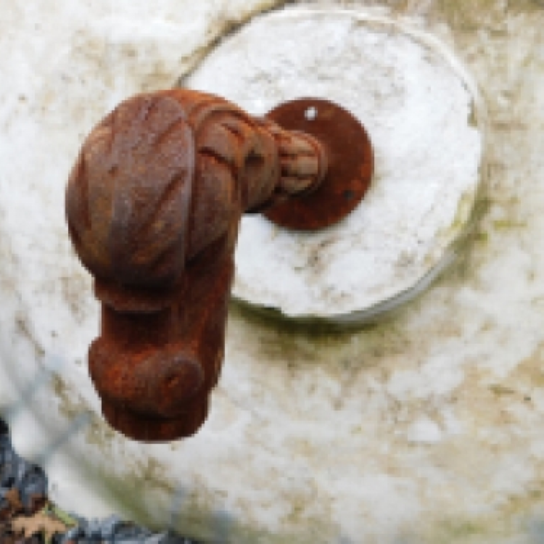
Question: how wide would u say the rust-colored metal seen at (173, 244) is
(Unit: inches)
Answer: 3.6 inches

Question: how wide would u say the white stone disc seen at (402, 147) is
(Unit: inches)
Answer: 8.5 inches

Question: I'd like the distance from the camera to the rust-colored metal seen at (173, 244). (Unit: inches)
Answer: 25.0 inches

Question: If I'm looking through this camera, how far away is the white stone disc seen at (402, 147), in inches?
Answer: 32.7 inches

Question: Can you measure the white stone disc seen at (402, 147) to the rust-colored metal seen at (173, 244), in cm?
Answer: 26.4 centimetres

